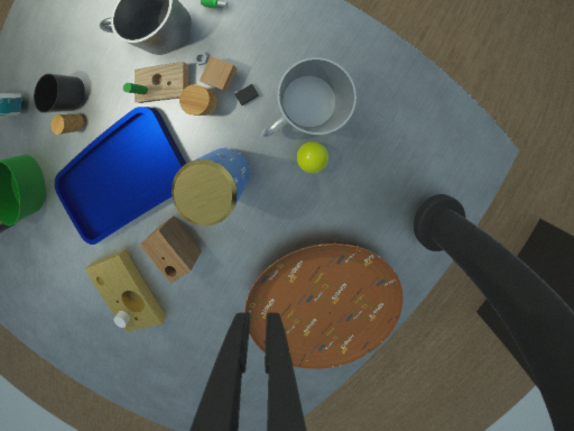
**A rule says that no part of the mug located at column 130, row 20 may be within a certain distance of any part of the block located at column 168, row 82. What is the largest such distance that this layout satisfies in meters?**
Approx. 0.02 metres.

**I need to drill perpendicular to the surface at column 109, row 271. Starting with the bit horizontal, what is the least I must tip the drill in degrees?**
Approx. 90 degrees.

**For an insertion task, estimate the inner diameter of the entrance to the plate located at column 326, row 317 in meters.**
Approx. 0.25 metres.

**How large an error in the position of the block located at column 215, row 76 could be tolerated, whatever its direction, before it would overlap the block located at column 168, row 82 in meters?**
Approx. 0.02 metres.

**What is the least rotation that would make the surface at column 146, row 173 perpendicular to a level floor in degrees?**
Approx. 90 degrees.

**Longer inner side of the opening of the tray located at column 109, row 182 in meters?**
Approx. 0.21 metres.

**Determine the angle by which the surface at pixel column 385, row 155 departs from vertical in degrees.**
Approx. 90 degrees.

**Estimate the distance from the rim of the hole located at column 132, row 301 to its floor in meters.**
Approx. 0.02 metres.

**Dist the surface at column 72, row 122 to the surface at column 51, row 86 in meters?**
Approx. 0.08 metres.

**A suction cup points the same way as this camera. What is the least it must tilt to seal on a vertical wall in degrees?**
Approx. 71 degrees.

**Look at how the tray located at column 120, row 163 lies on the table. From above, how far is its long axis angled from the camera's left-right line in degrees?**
Approx. 26 degrees.

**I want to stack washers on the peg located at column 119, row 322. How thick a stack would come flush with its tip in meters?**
Approx. 0.02 metres.

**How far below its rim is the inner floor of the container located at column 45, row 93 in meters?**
Approx. 0.06 metres.

